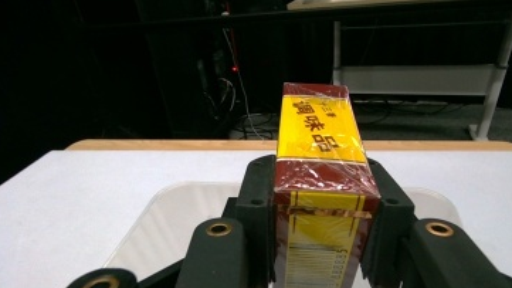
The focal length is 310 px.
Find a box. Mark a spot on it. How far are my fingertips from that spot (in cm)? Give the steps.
Where the fingertips would meet: at (308, 186), depth: about 11.2 cm
Box: at (328, 197), depth: about 7.6 cm
Forward = object depth - fingertip depth = 7.6 - 11.2 = -3.6 cm
Right of the fingertips: about 0.2 cm
Down from the fingertips: about 0.1 cm
Total distance = sqrt(forward^2 + right^2 + down^2) = sqrt((-3.6)^2 + 0.2^2 + 0.1^2) = 3.6 cm
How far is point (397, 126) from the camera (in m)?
1.847
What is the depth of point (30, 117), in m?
1.111
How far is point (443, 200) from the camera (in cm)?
22.1
